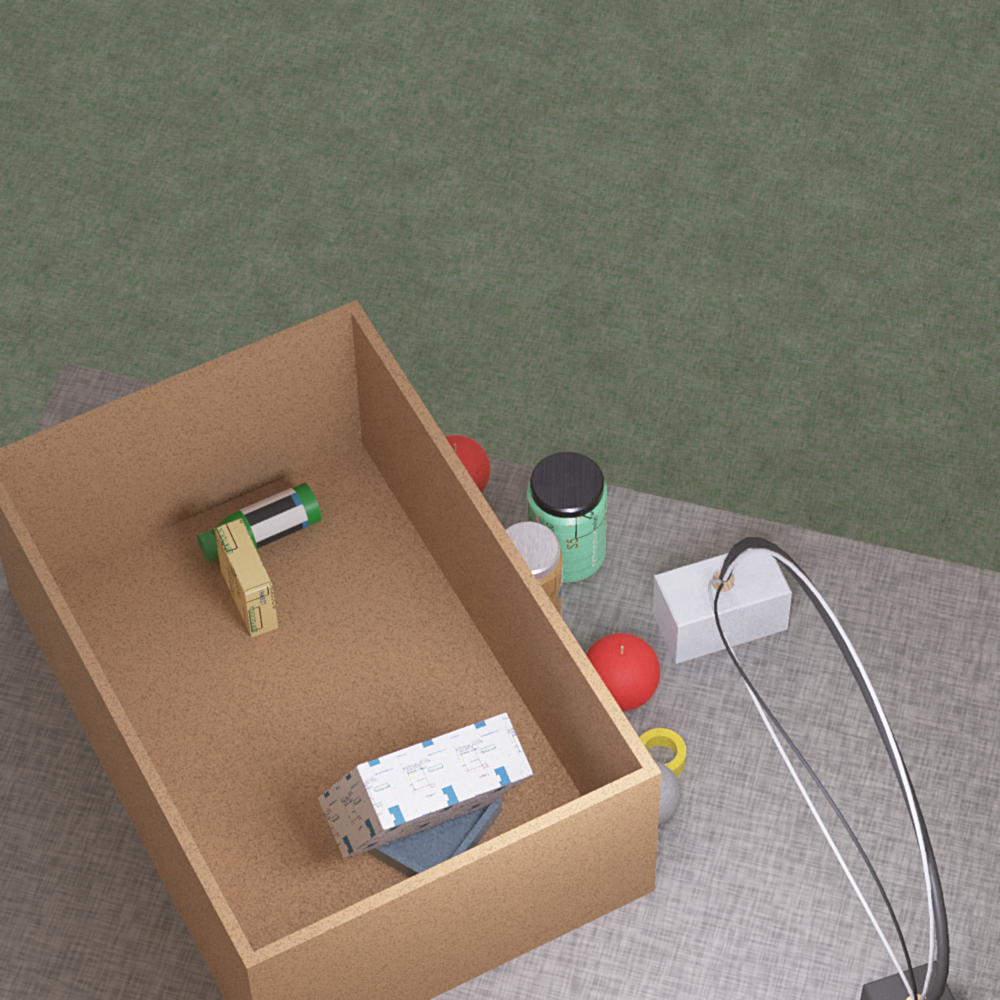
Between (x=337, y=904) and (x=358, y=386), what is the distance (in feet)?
1.758

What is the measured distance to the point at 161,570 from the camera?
10.193 feet

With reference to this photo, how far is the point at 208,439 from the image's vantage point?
10.031ft

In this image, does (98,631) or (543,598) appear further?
(98,631)

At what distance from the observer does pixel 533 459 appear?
402.5 cm

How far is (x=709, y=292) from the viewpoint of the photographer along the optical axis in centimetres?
418.0

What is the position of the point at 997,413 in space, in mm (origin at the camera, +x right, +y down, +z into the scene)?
(649, -113, 4058)

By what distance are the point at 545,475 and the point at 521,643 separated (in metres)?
0.183

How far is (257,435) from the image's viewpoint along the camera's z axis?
309.2 cm

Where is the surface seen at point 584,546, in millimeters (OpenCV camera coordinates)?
(83, 45, 3044)

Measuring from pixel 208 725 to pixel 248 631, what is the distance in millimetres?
112

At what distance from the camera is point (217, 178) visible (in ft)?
14.129

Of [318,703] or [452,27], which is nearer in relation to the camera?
[318,703]

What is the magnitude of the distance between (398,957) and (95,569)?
0.589 meters

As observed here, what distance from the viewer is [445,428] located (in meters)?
4.055

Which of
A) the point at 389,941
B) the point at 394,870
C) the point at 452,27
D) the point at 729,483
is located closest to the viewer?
the point at 389,941

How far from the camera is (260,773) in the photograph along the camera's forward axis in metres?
2.972
